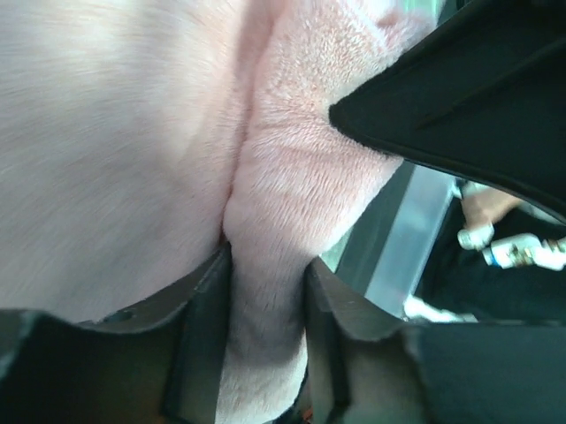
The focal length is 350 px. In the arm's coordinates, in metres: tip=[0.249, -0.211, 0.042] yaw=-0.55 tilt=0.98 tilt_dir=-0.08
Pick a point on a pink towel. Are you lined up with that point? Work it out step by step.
Pink towel: pixel (165, 127)
Where the gripper would land if lowered vertically: (226, 236)
Error right in the picture ≈ -0.019 m
Error up in the picture ≈ 0.053 m
Picture right, in the arm's axes = (cos(yaw), sin(yaw)) = (cos(-0.55), sin(-0.55)) = (0.853, -0.523)
Picture up, in the arm's axes = (-sin(yaw), cos(yaw)) = (0.523, 0.853)
Move = error right · picture right + error up · picture up = -0.019 · (0.853, -0.523) + 0.053 · (0.523, 0.853) = (0.012, 0.055) m
New position = tip + move = (0.249, -0.211) + (0.012, 0.055) = (0.261, -0.156) m
Distance to move = √(0.012² + 0.055²) = 0.056 m
Lined up (within 0.02 m)? 0.056 ≥ 0.02, so no
